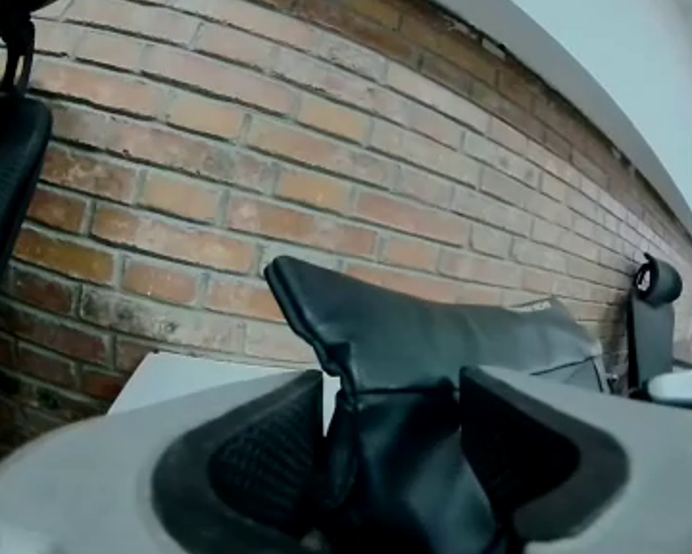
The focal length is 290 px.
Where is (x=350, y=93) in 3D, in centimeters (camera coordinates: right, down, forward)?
(0.0, -28.7, 40.3)

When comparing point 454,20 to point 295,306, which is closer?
point 295,306

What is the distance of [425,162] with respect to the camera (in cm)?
46.1

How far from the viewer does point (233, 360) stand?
43.2cm

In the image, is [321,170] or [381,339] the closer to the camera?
[381,339]

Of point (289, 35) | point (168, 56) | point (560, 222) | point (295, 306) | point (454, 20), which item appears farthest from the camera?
point (560, 222)

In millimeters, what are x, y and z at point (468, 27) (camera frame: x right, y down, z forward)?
(234, -509, 427)

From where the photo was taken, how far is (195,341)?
41.2cm

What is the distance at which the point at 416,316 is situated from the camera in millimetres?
114

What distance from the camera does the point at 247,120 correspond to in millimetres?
373

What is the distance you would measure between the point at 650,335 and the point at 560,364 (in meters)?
1.035

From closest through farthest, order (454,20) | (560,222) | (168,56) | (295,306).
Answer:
(295,306) → (168,56) → (454,20) → (560,222)

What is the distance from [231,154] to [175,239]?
0.455 feet

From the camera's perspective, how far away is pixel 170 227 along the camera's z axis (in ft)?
1.231

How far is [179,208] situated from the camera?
373 millimetres

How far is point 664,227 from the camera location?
0.871 metres

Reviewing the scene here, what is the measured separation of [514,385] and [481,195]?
52.0 cm

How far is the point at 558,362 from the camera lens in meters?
0.144

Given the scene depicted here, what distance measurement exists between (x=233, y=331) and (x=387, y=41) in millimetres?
534

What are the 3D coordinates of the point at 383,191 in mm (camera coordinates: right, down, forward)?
(58, -137, 449)

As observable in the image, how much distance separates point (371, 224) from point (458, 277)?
20.5cm

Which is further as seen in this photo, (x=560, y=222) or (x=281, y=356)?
(x=560, y=222)

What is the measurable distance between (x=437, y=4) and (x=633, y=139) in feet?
2.184
